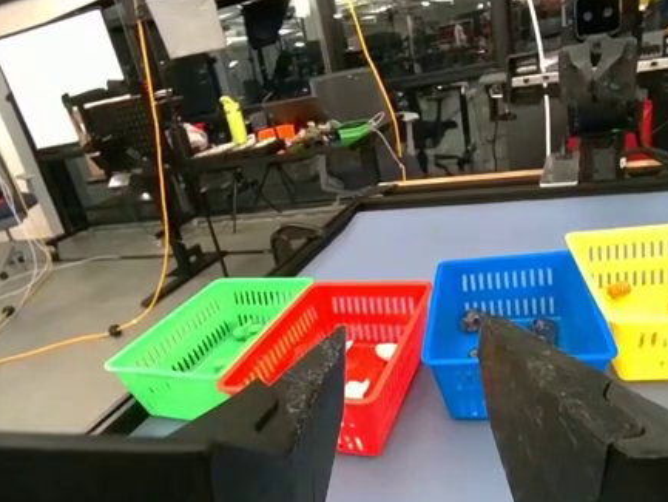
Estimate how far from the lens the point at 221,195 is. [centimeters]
388.1 cm
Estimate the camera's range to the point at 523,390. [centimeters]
8.0 cm
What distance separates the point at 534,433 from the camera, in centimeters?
7.7 cm
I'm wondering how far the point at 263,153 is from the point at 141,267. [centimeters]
164.0 cm
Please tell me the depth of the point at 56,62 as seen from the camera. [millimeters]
3351 mm
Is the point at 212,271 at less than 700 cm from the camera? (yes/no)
yes
